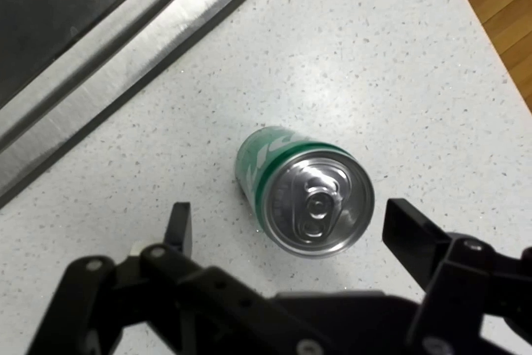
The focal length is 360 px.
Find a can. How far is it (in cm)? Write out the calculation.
Position in the image: (305, 183)
Endpoints: (282, 247), (320, 141)
Span in the image = sqrt((320 - 282)^2 + (247 - 141)^2) = 113 px
Actual span: about 5.7 cm
Distance from the camera = focal length * actual span / span in the image = 360 * 5.7 / 113 = 18.2 cm
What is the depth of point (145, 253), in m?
0.115
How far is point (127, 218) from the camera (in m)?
0.279
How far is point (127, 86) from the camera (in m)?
0.249
